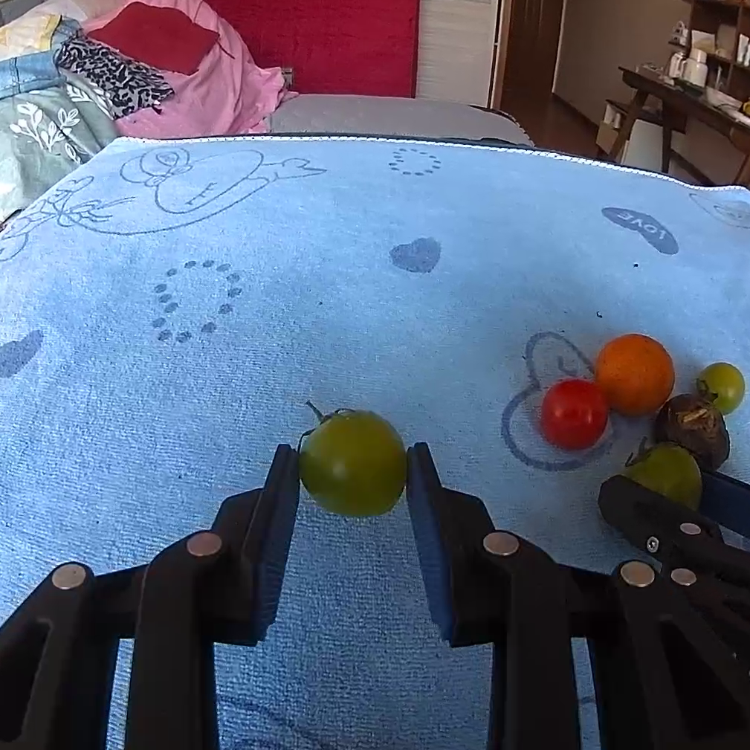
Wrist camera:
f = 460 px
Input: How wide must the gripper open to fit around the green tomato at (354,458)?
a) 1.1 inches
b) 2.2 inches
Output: a)
